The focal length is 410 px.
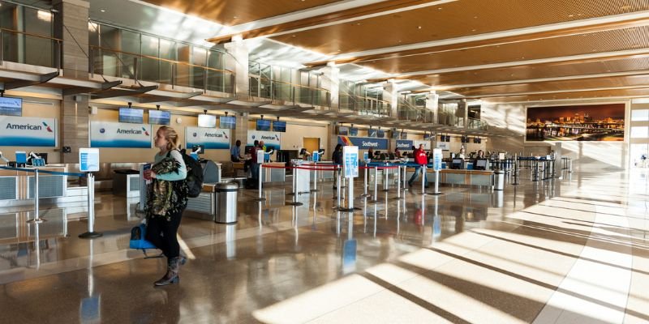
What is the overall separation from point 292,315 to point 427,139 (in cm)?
3572

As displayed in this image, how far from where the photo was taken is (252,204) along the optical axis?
35.6 feet

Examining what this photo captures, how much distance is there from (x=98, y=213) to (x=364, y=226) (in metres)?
5.91

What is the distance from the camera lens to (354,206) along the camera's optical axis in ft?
35.4

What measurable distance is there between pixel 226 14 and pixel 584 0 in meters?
11.6

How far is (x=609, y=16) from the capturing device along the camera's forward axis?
1454cm

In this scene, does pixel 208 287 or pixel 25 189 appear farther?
pixel 25 189

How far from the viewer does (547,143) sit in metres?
43.4

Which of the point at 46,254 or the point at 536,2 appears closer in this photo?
the point at 46,254

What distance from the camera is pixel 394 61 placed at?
21906 millimetres

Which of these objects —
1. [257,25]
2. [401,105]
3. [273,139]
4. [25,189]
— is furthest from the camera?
[401,105]

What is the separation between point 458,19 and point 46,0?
541 inches

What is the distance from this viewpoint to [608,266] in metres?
5.42

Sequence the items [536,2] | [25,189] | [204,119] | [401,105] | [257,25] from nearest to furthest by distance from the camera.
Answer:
[25,189] < [536,2] < [257,25] < [204,119] < [401,105]

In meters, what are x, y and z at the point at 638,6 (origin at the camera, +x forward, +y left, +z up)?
(13.44, -10.20, 5.06)

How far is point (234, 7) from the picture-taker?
536 inches

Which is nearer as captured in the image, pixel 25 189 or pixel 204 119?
pixel 25 189

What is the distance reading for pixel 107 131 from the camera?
15500mm

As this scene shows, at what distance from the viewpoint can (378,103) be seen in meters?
27.2

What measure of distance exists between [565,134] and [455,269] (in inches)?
1732

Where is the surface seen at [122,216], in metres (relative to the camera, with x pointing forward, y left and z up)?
(8.80, 4.31, -1.17)

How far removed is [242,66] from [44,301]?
15282mm

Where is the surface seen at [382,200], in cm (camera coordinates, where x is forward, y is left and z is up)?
(1211, -170, -113)
